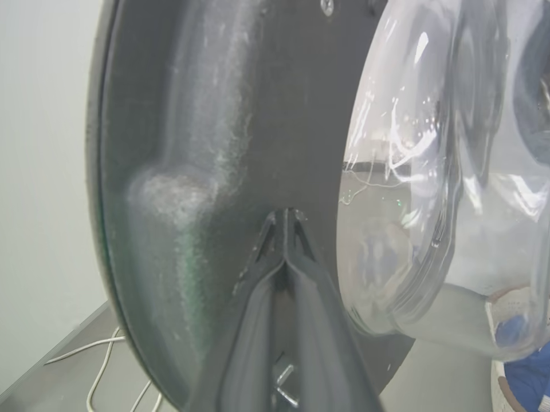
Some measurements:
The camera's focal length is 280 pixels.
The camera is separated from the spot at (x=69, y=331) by 32.6 inches.
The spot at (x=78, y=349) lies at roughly 32.3 inches from the camera.
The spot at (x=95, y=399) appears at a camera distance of 26.9 inches.
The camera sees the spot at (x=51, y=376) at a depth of 29.8 inches.
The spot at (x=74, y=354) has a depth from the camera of 31.8 inches.
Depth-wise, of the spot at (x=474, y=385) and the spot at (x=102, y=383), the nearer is the spot at (x=474, y=385).
